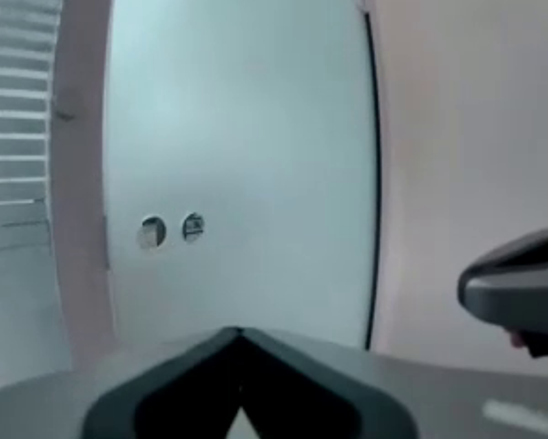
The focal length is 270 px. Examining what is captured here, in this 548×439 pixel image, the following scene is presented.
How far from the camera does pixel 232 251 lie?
409 millimetres

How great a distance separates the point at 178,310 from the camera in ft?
1.111

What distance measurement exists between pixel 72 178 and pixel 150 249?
126 millimetres

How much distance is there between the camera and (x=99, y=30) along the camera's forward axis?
0.648 feet

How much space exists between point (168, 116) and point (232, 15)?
0.216m

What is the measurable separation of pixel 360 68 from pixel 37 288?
894 millimetres

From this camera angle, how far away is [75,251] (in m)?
0.214

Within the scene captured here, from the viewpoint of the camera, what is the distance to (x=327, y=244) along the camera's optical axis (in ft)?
2.126

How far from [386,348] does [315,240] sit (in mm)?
724

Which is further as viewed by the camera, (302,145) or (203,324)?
(302,145)

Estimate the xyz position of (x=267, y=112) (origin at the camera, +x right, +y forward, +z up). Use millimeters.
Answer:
(-7, 445, 180)

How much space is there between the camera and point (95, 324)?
0.767 feet

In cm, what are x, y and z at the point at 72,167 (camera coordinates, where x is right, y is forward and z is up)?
(-18.0, 20.3, 4.4)

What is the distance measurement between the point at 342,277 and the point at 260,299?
0.326 metres

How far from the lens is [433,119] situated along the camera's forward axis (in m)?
0.836

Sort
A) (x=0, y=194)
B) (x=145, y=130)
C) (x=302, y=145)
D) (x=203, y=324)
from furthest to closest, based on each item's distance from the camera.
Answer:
(x=302, y=145) → (x=203, y=324) → (x=145, y=130) → (x=0, y=194)

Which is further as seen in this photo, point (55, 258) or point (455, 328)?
point (455, 328)

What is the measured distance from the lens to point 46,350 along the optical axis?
0.648ft

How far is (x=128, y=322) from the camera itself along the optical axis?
283 mm

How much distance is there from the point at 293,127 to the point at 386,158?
0.491 m

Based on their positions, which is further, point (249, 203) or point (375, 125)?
point (375, 125)

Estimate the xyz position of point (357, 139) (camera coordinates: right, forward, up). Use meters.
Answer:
(0.231, 0.736, 0.213)

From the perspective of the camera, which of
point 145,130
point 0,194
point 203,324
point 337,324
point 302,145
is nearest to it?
point 0,194
